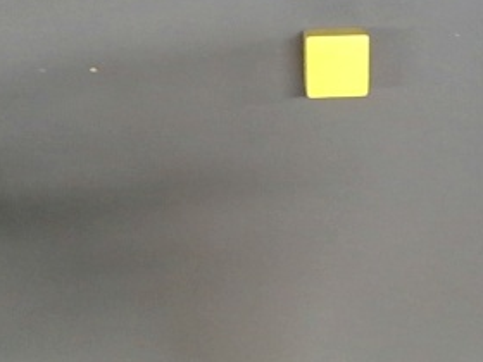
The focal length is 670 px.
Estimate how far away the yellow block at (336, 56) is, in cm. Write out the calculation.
Real span ≈ 5.5 cm
Opposite edges: (336, 28), (336, 97)
Apparent span = 97 - 28 = 69 px
Depth = focal length * real span / apparent span = 670 * 5.5 / 69 = 53.4 cm
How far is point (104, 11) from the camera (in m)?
0.56
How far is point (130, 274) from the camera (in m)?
0.64
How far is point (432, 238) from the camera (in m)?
0.63
